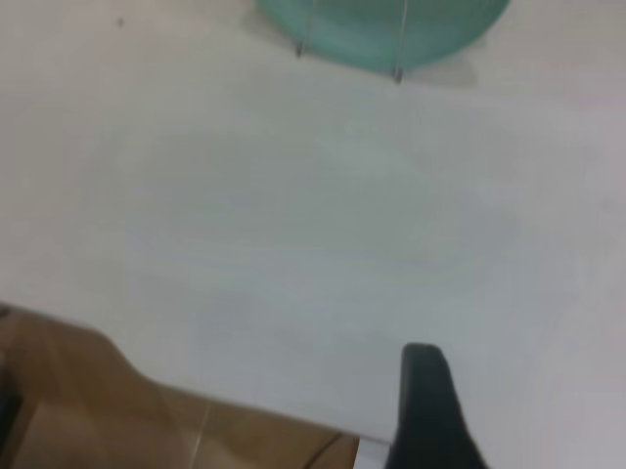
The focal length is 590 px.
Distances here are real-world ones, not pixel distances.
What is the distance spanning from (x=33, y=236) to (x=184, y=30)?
208mm

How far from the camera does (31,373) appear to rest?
0.397m

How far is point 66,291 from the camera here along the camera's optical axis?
41.8 cm

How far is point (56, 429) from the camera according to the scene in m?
0.386

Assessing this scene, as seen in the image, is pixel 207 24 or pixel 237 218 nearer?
pixel 237 218

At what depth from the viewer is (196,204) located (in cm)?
44.7

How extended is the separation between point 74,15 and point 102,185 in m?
0.160

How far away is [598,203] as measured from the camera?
0.469m

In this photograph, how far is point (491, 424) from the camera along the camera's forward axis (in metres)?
0.404

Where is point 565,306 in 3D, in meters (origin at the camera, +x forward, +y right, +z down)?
(0.437, 0.188, 0.049)

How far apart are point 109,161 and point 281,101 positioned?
0.468ft

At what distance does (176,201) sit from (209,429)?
166 mm

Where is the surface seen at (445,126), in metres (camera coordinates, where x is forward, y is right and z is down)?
(0.485, 0.112, -0.092)

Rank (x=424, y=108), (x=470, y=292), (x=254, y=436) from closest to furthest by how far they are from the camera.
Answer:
(x=254, y=436)
(x=470, y=292)
(x=424, y=108)

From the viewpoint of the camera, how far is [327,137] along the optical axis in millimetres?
474

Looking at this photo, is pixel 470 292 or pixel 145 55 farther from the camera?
pixel 145 55

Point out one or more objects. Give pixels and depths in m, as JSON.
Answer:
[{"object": "green plate", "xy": [380, 28], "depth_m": 0.496}]

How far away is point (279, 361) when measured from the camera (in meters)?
0.410
